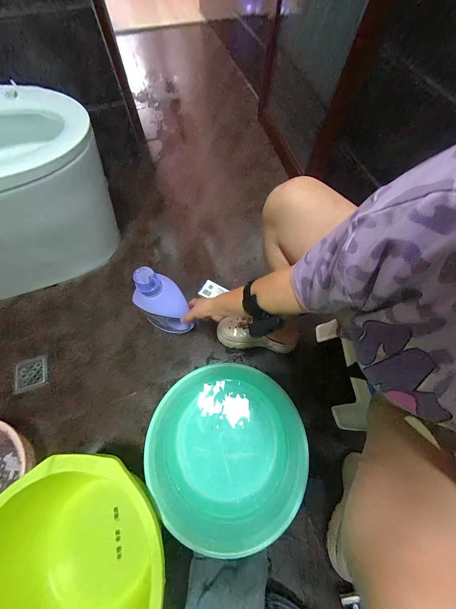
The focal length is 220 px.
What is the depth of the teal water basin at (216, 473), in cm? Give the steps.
Endpoints: (226, 362), (226, 559)
Physical span ≈ 52.6 cm
Span in the image = 559 - 362 = 197 px
Depth = focal length × physical span / span in the image = 220 × 52.6 / 197 = 58.7 cm
